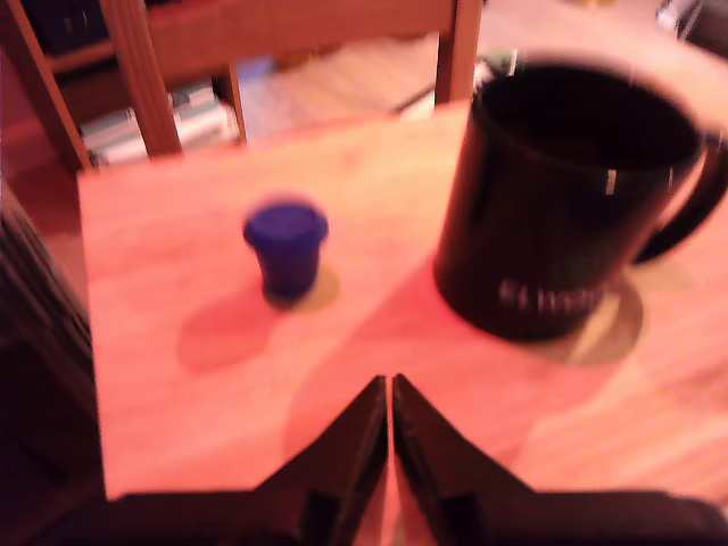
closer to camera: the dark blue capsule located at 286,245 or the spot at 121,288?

dark blue capsule located at 286,245

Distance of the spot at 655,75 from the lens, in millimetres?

1880

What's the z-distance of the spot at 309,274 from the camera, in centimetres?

23.5

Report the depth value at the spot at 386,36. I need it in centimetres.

47.9

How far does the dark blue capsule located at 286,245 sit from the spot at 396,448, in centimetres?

11.8

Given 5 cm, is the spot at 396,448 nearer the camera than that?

No.

